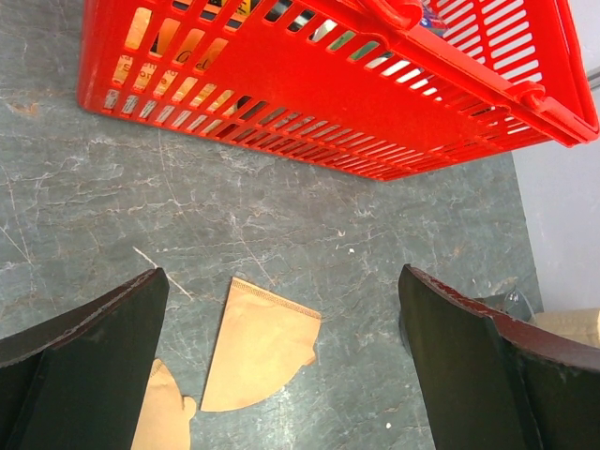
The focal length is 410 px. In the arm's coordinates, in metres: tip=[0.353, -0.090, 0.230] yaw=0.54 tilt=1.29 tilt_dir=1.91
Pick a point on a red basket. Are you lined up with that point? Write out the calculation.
Red basket: at (379, 100)
Spot straight below the gripper: (127, 327)
Offset right in the picture ≈ 0.126 m
Offset up in the picture ≈ 0.165 m
Picture right, in the arm's axes = (cos(yaw), sin(yaw)) = (cos(0.54), sin(0.54)) = (0.858, 0.514)
Picture up, in the arm's axes = (-sin(yaw), cos(yaw)) = (-0.514, 0.858)
Move = offset right · picture right + offset up · picture up = 0.126 · (0.858, 0.514) + 0.165 · (-0.514, 0.858) = (0.023, 0.206) m
Goal = tip + move = (0.353, -0.090) + (0.023, 0.206) = (0.376, 0.116) m
Distance to move = √(0.023² + 0.206²) = 0.207 m
Lined up (within 0.02 m)? 0.207 ≥ 0.02, so no
